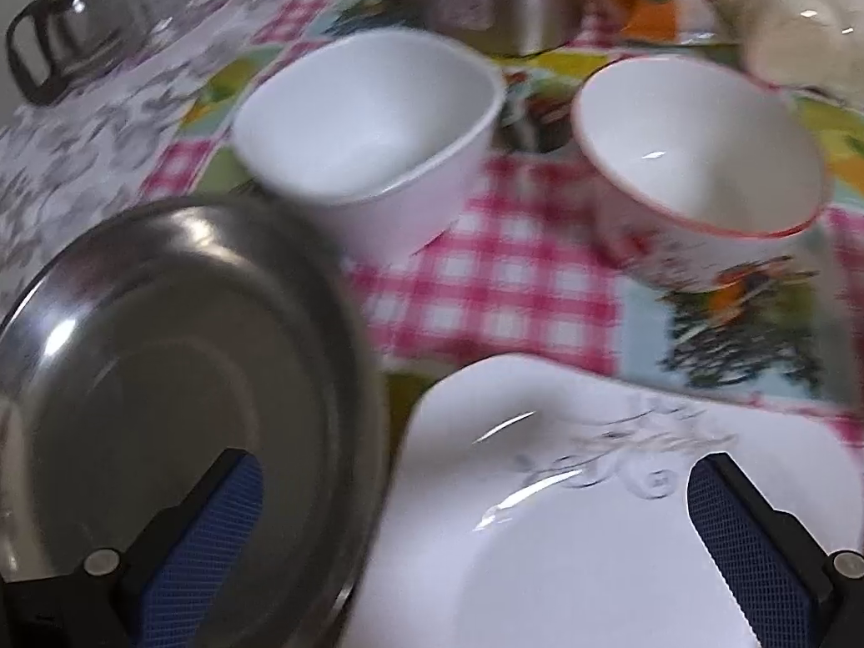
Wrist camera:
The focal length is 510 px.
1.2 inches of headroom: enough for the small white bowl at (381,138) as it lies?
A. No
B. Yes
A
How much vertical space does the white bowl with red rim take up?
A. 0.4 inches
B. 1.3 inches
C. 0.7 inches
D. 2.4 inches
D
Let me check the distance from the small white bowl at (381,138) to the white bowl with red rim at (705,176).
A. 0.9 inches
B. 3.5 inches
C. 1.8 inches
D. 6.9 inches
D
